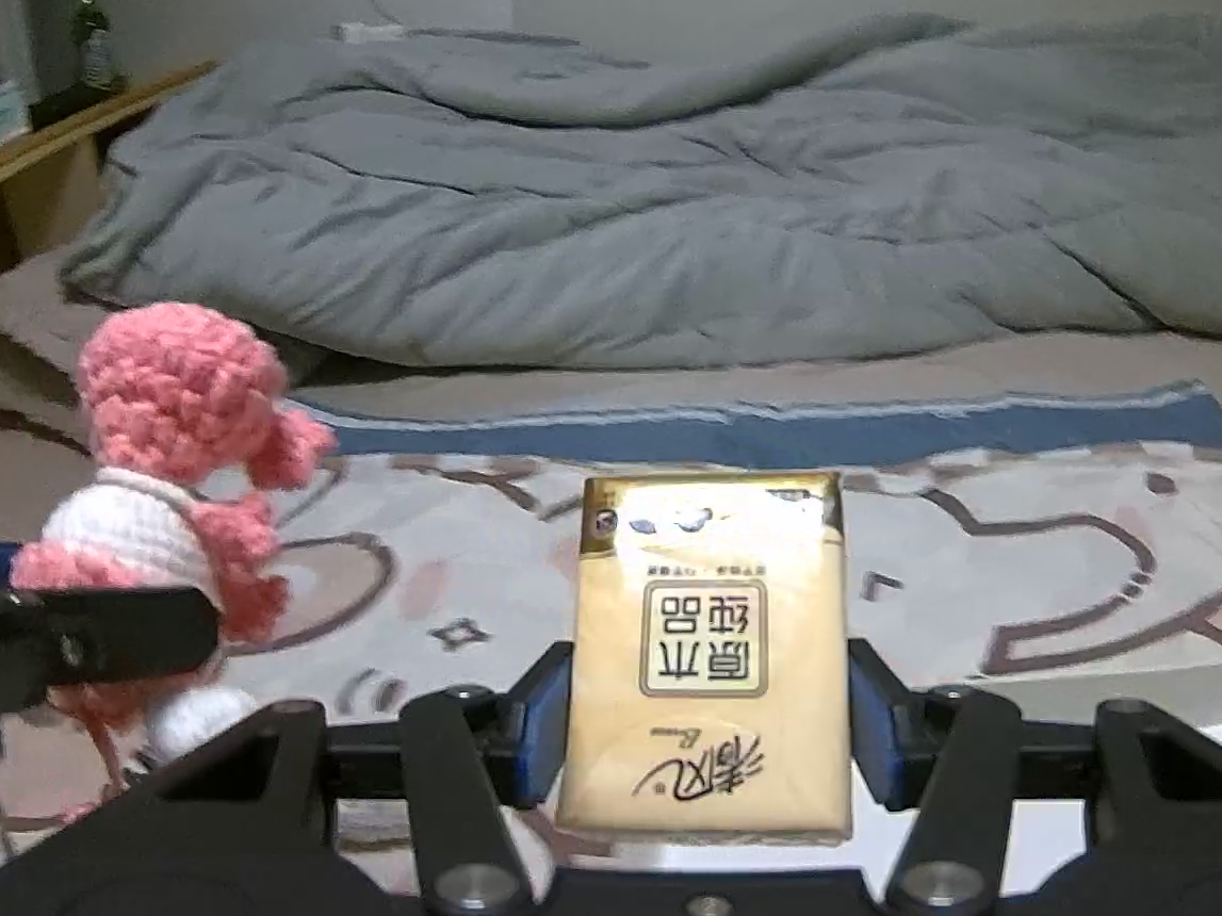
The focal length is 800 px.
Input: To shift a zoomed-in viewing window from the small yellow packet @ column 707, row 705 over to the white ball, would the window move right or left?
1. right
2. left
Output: 2.
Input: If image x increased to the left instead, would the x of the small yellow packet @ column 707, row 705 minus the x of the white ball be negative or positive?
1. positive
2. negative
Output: 2.
